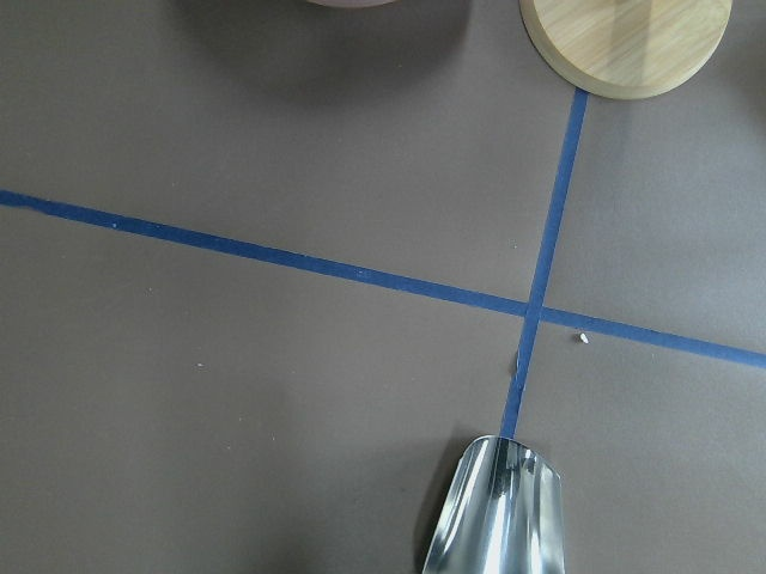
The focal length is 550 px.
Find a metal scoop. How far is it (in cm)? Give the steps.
Location: (498, 526)
Edges: (444, 505), (560, 505)
Apparent size = 560 - 444 = 116 px
Physical size ≈ 7.9 cm
Depth = focal length · physical size / apparent size = 550 · 7.9 / 116 = 37.5 cm
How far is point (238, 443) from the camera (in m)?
0.370
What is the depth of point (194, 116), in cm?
36.7
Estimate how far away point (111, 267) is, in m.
0.364
